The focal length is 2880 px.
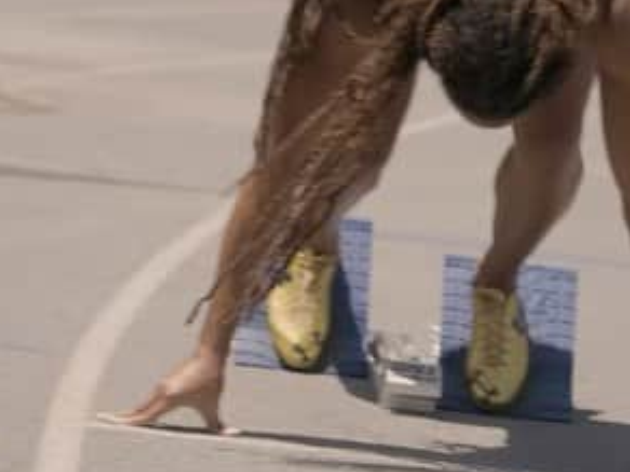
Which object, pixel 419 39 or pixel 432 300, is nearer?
pixel 419 39

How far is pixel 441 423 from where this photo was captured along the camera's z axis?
7.67 metres

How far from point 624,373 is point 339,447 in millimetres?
1689

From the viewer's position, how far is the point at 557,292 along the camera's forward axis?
8.14 meters

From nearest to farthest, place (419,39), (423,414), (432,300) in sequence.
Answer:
(419,39) → (423,414) → (432,300)

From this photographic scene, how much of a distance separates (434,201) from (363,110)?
5.15 m

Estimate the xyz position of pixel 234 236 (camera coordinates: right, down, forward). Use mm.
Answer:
(-197, 0, 7035)

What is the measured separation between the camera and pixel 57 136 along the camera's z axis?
12.5 metres

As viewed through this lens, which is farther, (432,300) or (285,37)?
(432,300)

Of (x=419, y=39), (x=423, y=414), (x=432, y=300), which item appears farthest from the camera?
(x=432, y=300)

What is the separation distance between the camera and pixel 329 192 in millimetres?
6877

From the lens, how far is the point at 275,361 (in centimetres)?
819

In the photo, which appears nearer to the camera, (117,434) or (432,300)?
(117,434)

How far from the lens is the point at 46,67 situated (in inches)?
597

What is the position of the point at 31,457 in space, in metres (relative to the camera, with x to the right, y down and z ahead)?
(-0.65, 0.51, 6.63)

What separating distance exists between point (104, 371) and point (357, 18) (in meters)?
1.43

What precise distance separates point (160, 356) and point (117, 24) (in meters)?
10.2

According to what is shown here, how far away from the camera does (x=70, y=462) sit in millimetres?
6612

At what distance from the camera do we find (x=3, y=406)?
718 centimetres

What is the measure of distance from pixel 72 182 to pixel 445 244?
5.20ft

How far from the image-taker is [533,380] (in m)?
7.89

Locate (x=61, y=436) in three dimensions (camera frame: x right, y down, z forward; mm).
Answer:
(-604, 478, 6898)

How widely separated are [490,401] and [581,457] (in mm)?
551
